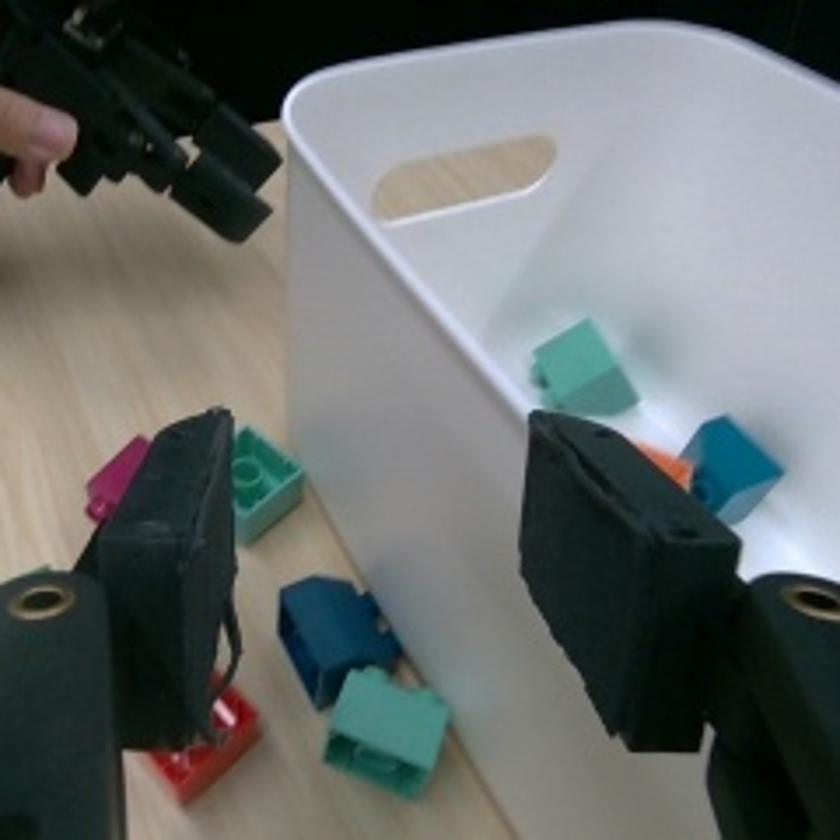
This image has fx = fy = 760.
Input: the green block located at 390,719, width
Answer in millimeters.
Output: 32 mm.
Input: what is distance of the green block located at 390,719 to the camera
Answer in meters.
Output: 0.218 m.
